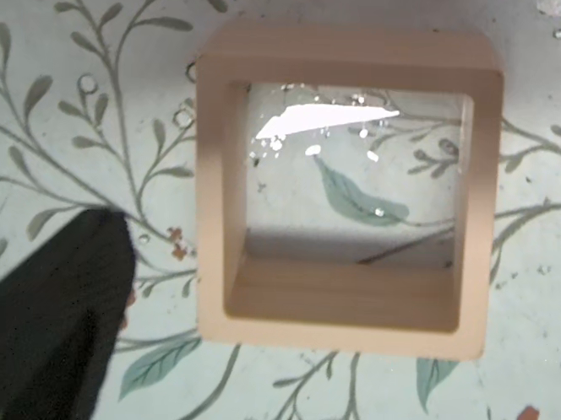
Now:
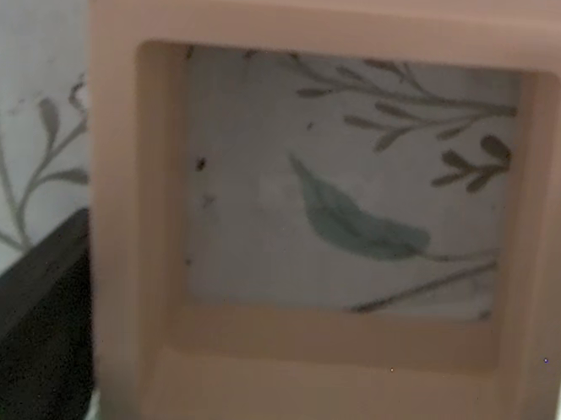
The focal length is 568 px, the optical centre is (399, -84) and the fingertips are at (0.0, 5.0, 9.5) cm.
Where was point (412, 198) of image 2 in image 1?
[395, 183]
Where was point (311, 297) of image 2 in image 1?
[331, 254]
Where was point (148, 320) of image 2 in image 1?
[228, 269]
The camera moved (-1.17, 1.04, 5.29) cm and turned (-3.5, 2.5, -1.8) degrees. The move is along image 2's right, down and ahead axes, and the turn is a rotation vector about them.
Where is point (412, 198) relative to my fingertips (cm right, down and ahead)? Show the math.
Match in image 1: (395, 183)
Lens distortion: small, but non-square pixels can throw off triangulation
Depth ≈ 9.7 cm
Right of the camera ≈ 0.2 cm
Down from the camera ≈ 4.5 cm
From the fingertips = (right, down, depth) − fingertips = (0.2, 4.5, 9.7) − (0.0, 5.0, 9.5) = (0.2, -0.5, 0.2) cm
Is that point where the fingertips would close? yes
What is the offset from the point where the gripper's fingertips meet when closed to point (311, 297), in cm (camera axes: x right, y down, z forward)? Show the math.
Match in image 1: (331, 254)
Lens distortion: small
With the camera's turn undone = (331, 254) rotated by (3.5, -2.5, 1.8) degrees = (299, 208)
Shift in y = 208 − 297 = -89 px
Pixels from centre = 208 − (-84) = 292 px
Depth = (focal length × move down − pixels from centre × move ahead) / shift = (568 × 1.04 − 292 × 5.29) / (-89) = (590.72 − 1544.68) / (-89) = -953.96 / (-89) = 10.7 cm
Right of the camera ≈ -1.6 cm
Down from the camera ≈ 6.8 cm
From the fingertips = (right, down, depth) − fingertips = (-1.6, 6.8, 10.7) − (0.0, 5.0, 9.5) = (-1.6, 1.8, 1.2) cm
Is that point where the fingertips would close? no
